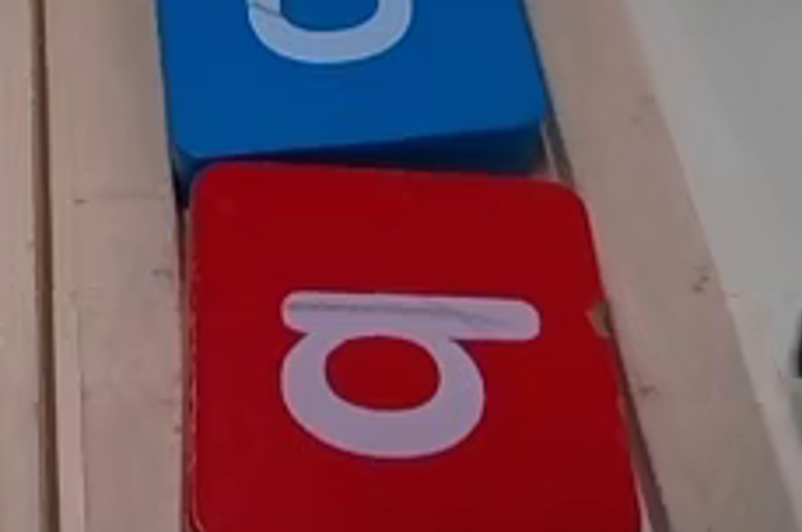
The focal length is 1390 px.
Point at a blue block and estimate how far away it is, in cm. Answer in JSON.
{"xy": [344, 22], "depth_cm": 11.0}
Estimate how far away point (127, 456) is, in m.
0.100
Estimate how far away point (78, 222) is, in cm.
11.1
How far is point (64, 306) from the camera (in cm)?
10.7
